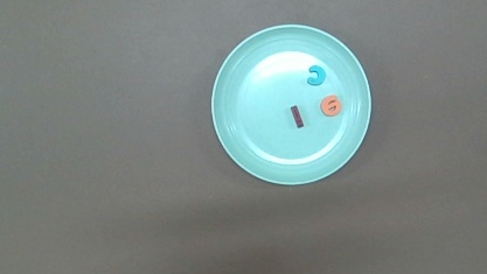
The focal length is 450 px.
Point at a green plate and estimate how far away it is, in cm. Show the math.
Pixel: (275, 131)
Edges: (247, 171), (335, 39)
Size in pixels = sqrt((335 - 247)^2 + (171 - 39)^2) = 159 px
True size ≈ 19.7 cm
Depth = focal length * true size / size in pixels = 450 * 19.7 / 159 = 55.8 cm
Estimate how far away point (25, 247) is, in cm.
59.8
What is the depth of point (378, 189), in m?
0.61
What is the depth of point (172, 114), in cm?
58.3
